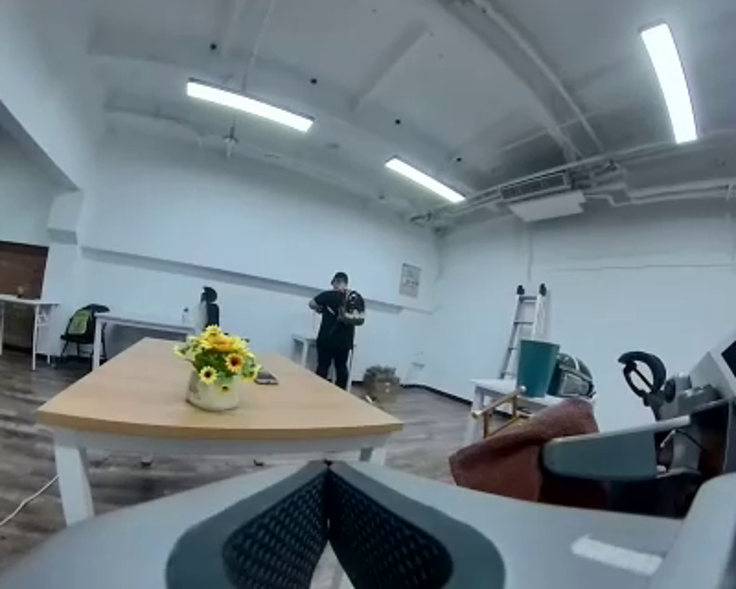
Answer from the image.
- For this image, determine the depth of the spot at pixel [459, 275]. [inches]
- It's roughly 191.6 inches from the lens.
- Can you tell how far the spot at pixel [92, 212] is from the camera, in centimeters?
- Roughly 235.8 centimeters from the viewpoint.
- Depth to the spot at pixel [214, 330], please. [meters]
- I'd say 0.547 meters.
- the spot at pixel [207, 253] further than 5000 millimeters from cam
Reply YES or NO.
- NO
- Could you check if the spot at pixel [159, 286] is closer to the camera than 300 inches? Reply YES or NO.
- YES
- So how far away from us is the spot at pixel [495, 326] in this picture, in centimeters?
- It's 406.9 centimeters away.
